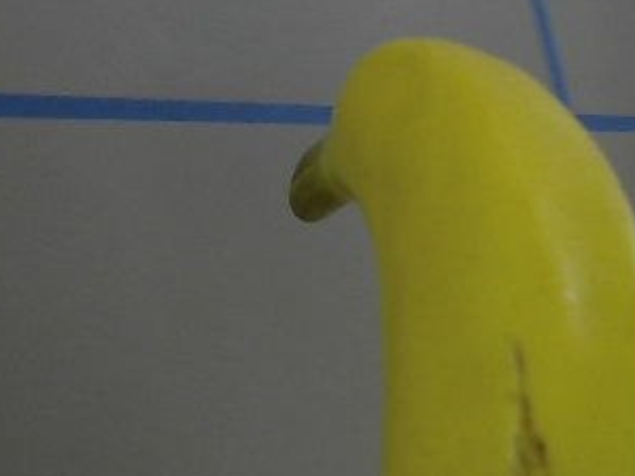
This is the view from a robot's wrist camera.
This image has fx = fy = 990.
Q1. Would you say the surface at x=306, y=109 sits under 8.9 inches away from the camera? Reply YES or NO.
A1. NO

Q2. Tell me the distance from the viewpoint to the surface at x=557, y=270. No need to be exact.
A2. 10 centimeters

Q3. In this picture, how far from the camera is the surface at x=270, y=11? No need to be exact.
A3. 48 centimeters

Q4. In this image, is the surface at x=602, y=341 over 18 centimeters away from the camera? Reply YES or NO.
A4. NO

